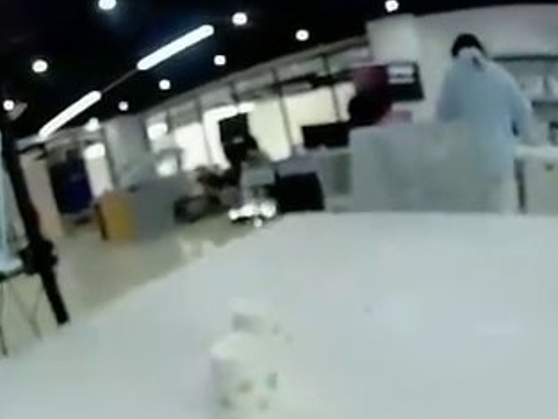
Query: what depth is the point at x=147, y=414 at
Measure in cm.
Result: 34.2 centimeters
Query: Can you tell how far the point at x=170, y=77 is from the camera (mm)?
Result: 5591 millimeters
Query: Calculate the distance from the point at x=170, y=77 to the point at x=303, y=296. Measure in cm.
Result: 572.3 centimeters
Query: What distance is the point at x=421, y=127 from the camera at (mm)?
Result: 1059 millimeters
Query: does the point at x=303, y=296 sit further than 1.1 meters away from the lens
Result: No
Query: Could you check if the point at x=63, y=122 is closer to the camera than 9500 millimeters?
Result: Yes
